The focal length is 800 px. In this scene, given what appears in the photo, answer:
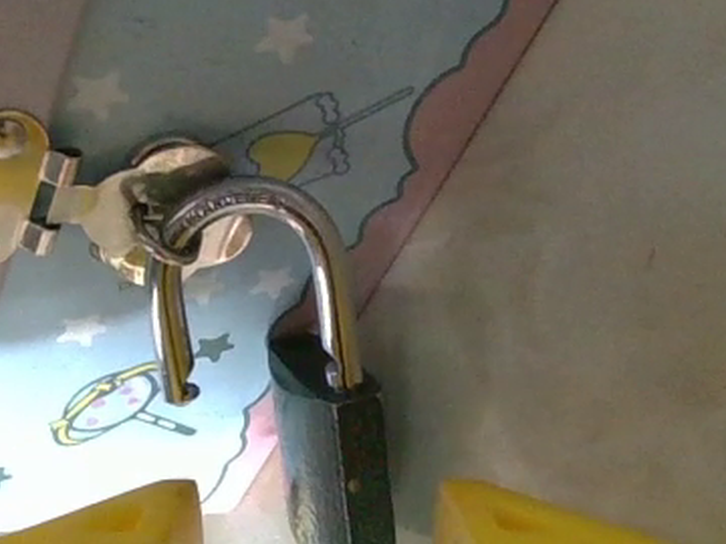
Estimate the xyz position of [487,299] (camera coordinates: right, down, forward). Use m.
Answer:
(0.017, 0.004, 0.114)

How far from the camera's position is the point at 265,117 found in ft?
0.321

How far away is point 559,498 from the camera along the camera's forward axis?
0.101m

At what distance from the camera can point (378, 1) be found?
9.3 centimetres

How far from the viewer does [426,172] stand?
119 mm

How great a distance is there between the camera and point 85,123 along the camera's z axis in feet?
0.287

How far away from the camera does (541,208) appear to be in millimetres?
106

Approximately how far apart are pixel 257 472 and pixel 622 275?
0.305ft

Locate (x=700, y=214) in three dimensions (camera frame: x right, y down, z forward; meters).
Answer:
(0.037, -0.006, 0.088)

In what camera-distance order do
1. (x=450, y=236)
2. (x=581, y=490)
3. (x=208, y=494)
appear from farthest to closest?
(x=208, y=494)
(x=450, y=236)
(x=581, y=490)

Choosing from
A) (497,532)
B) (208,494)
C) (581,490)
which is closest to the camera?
(497,532)

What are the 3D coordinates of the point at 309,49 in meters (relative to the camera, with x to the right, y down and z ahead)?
(-0.006, -0.027, 0.094)

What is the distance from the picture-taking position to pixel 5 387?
0.114 metres

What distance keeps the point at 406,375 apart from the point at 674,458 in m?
0.046

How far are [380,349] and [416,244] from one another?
0.75 inches

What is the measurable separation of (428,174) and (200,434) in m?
0.064

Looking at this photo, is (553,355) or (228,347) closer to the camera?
(553,355)

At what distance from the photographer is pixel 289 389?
11.7 centimetres

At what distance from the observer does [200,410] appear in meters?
0.138

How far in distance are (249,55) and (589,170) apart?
0.045m

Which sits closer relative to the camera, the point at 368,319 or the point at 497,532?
the point at 497,532

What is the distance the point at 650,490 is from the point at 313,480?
0.046m

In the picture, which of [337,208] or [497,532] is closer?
[497,532]
